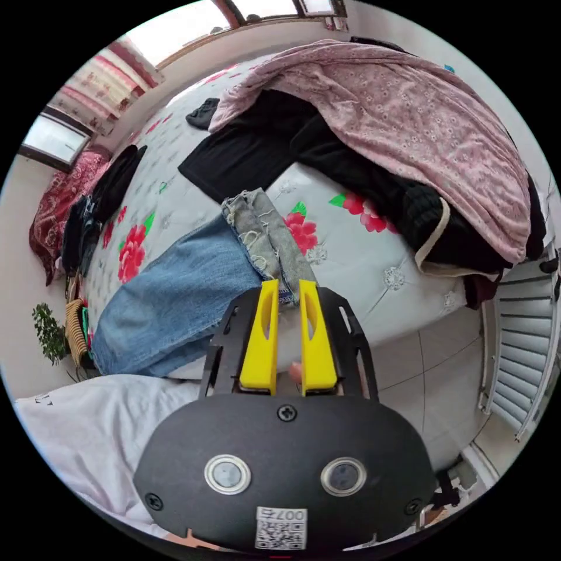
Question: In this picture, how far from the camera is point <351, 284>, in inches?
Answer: 10 inches

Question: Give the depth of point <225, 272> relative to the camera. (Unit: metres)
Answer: 0.28 metres

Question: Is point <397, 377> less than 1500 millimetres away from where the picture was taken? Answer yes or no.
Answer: Yes

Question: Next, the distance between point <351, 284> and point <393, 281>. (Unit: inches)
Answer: 3 inches

